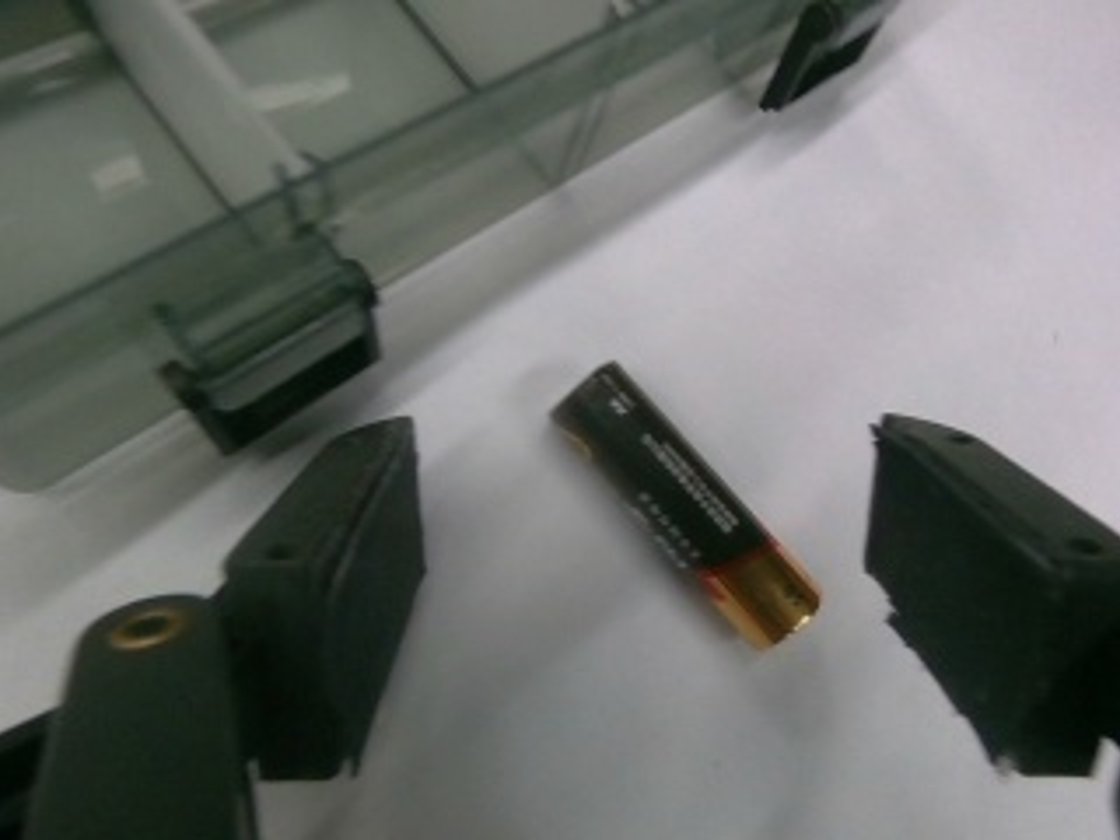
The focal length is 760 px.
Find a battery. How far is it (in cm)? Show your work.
Pixel: (687, 505)
Endpoints: (577, 390), (792, 629)
Apparent size = √((792 - 577)² + (629 - 390)²) = 321 px
True size ≈ 4.9 cm
Distance from the camera = focal length × true size / apparent size = 760 × 4.9 / 321 = 11.6 cm
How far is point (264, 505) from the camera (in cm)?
11.3
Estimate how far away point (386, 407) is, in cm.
12.1
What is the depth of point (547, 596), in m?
0.120
